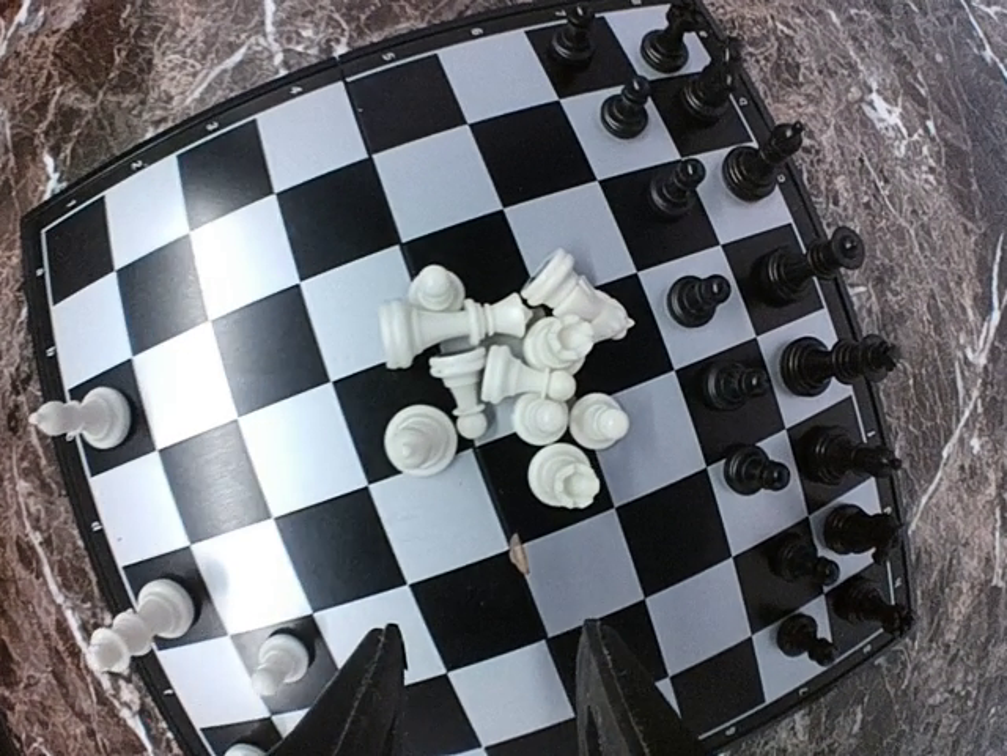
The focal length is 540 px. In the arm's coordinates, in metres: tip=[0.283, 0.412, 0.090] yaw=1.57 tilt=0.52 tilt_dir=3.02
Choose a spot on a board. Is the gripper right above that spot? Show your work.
Board: at (238, 243)
Going straight down, the gripper lands at: (478, 572)
Gap right in the image ~ -0.075 m
Gap up in the image ~ 0.099 m
Image right, in the arm's axes = (cos(yaw), sin(yaw)) = (cos(1.57), sin(1.57)) = (0.001, 1.000)
Image up, in the arm's axes = (-sin(yaw), cos(yaw)) = (-1.000, 0.001)
Move = gap right * image right + gap up * image up = -0.075 * (0.001, 1.000) + 0.099 * (-1.000, 0.001) = (-0.099, -0.075) m
New position = tip + move = (0.283, 0.412) + (-0.099, -0.075) = (0.184, 0.337) m
Length of the move = sqrt((-0.099)**2 + (-0.075)**2) = 0.124 m
Lined up (within 0.02 m)? 0.124 >= 0.02, so no
